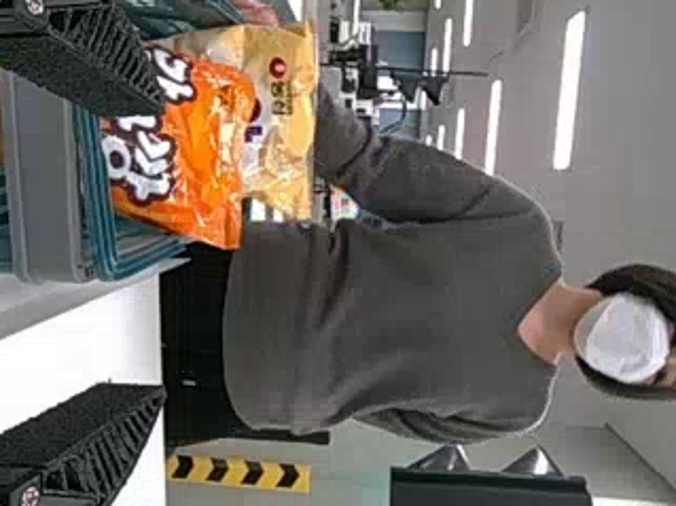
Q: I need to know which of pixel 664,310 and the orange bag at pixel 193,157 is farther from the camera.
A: Pixel 664,310.
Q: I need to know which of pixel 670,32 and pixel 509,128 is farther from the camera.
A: Pixel 509,128.
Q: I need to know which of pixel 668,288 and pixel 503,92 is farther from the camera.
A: Pixel 503,92.
